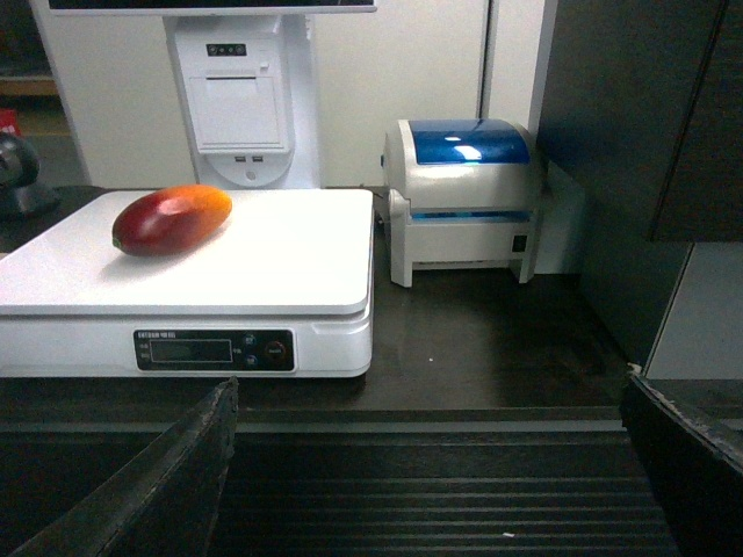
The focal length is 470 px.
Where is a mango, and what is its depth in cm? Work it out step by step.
Position in the image: (172, 219)
Endpoints: (112, 233), (231, 209)
Size in pixels = sqrt((231 - 112)**2 + (233 - 209)**2) = 121 px
Real size ~ 11.4 cm
Depth = focal length * real size / size in pixels = 470 * 11.4 / 121 = 44.3 cm
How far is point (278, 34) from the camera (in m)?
0.561
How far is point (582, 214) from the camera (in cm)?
53.1
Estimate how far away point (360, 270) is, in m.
0.419
